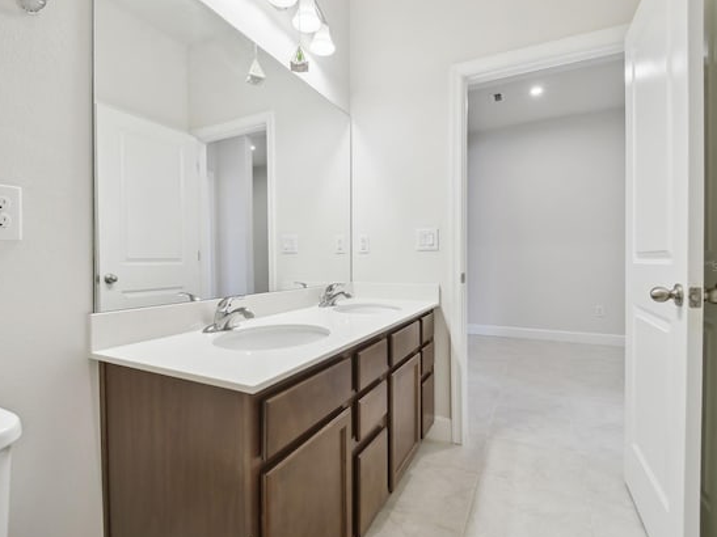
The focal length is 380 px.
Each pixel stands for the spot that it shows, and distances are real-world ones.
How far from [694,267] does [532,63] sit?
1320mm

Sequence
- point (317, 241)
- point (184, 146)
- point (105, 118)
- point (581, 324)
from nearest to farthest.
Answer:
point (105, 118), point (184, 146), point (317, 241), point (581, 324)

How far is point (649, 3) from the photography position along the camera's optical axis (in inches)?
51.8

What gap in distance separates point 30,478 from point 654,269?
1874 millimetres

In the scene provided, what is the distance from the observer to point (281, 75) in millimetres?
1708

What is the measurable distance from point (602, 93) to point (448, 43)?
255cm

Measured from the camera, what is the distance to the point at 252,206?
1611 mm

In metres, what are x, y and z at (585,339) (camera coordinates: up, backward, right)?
(-0.80, -4.33, 2.51)

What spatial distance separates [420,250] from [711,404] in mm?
1271

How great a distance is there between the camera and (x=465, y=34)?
6.57ft

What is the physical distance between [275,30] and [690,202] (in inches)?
64.1

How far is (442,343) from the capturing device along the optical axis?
2.07 meters

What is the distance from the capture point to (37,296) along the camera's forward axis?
84 centimetres

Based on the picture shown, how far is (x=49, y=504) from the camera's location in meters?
0.86

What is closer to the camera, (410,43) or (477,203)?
(410,43)

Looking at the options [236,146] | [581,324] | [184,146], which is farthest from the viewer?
[581,324]

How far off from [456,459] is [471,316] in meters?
3.19

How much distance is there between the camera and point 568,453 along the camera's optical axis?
1.96 meters

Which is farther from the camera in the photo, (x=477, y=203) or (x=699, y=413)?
(x=477, y=203)

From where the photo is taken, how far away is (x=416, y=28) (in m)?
2.09

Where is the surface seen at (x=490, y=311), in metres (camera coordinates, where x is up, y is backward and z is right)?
(-0.53, -4.79, 1.64)

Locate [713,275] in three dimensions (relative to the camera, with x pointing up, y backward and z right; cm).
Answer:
(-2, -117, 105)

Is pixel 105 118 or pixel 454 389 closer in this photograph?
pixel 105 118
